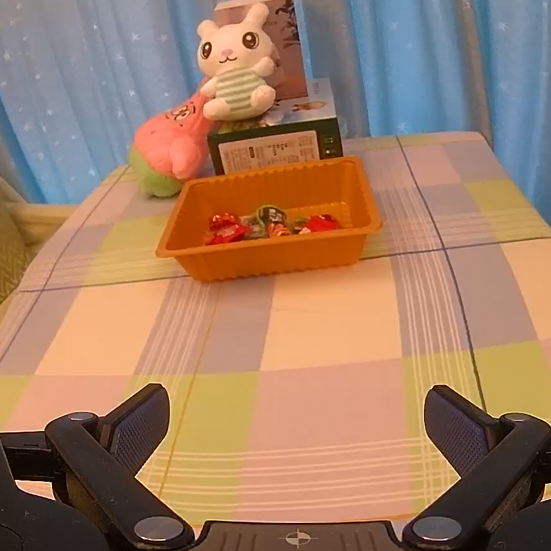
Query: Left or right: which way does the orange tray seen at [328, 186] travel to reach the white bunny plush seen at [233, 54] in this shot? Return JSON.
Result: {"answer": "left"}
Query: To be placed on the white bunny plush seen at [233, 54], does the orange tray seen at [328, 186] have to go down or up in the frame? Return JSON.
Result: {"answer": "up"}
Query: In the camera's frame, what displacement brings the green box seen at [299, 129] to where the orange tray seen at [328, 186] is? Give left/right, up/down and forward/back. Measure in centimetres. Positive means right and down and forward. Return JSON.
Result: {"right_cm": 4.4, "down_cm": 8.6, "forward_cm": 2.0}
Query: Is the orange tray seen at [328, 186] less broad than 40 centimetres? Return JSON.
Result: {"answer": true}
